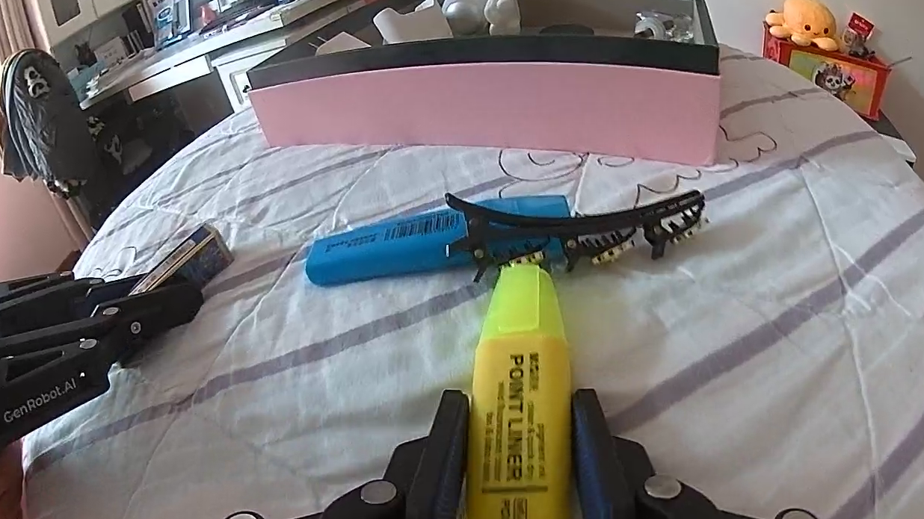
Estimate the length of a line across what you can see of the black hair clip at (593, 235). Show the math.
Actual span ≈ 8.2 cm
Opposite edges: (463, 237), (692, 234)
Apparent span = sqrt((692 - 463)^2 + (237 - 234)^2) = 229 px
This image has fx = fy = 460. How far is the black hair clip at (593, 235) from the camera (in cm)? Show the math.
Distance = focal length * actual span / apparent span = 460 * 8.2 / 229 = 16.5 cm
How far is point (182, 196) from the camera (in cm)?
24.7
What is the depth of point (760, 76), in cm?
27.4
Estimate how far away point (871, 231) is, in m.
0.154
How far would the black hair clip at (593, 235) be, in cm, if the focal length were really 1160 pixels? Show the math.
Distance = focal length * actual span / apparent span = 1160 * 8.2 / 229 = 41.5 cm
